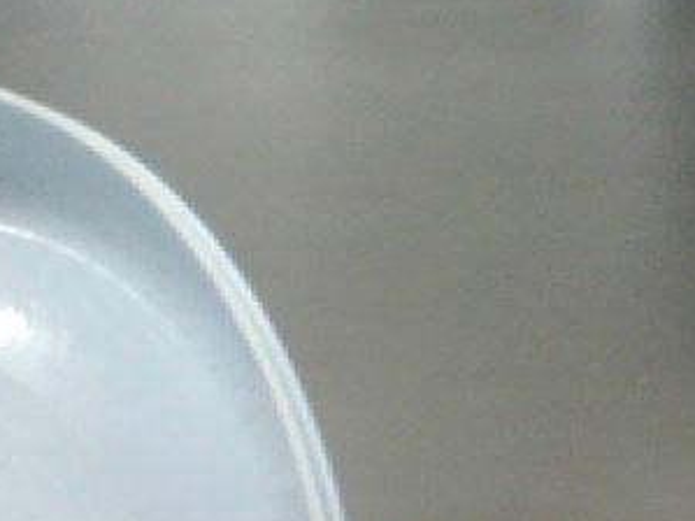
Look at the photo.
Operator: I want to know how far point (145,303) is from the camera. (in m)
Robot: 0.163 meters.
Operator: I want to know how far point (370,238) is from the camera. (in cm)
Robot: 183.9 centimeters.
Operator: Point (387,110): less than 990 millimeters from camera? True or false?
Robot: False.
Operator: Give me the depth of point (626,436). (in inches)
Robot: 57.1 inches.
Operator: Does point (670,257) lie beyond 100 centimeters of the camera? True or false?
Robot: True.
